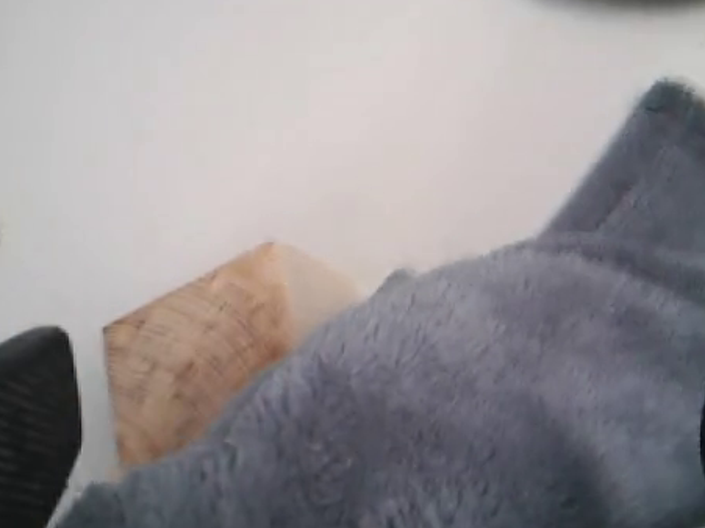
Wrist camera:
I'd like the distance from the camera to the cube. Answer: 28.6 centimetres.
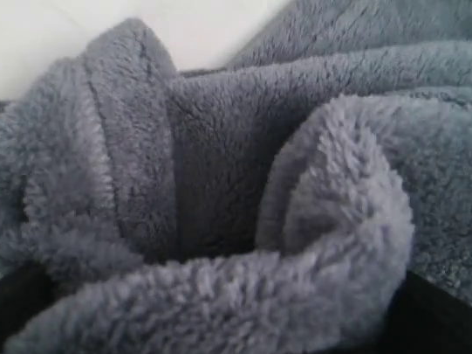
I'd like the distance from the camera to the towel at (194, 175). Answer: 15.8 centimetres.
